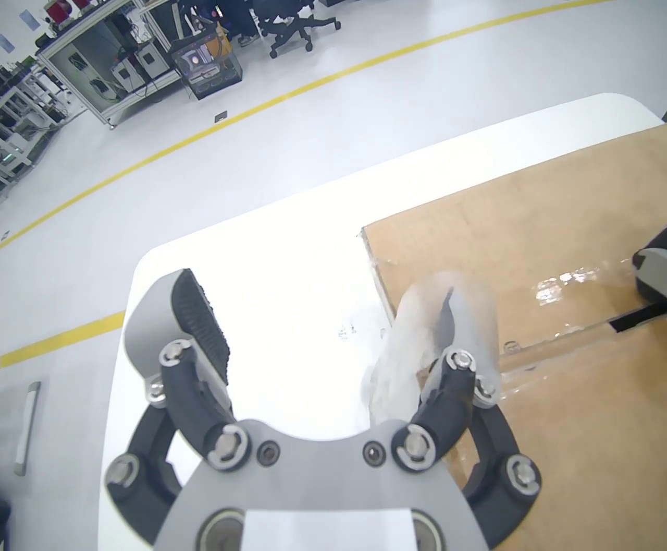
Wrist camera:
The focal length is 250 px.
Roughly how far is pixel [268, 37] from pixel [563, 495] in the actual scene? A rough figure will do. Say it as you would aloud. three thousand five hundred seven millimetres
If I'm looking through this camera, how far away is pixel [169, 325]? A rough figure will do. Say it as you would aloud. eighty millimetres
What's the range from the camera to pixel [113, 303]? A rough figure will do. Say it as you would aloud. one thousand three hundred seventy-five millimetres
